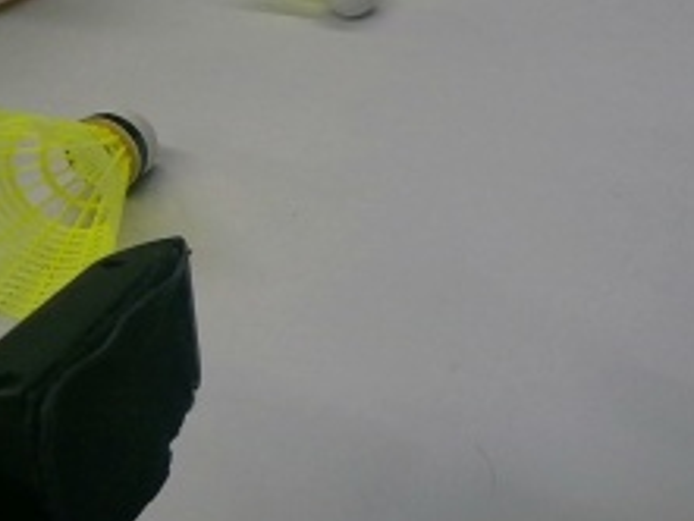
How far does the spot at (368,475) lie from the point of view of this shot? In mm, please.
Answer:
approx. 152 millimeters
How far does the spot at (692,258) lie from the point of view of this shot? In mm, please.
Answer:
approx. 177 millimeters
How far does the spot at (431,418) lie from the point of view of this shot? In mm, please.
Answer:
approx. 159 millimeters
How far does the spot at (406,262) lie from the point of view of this shot? In mm, please.
Answer:
approx. 199 millimeters
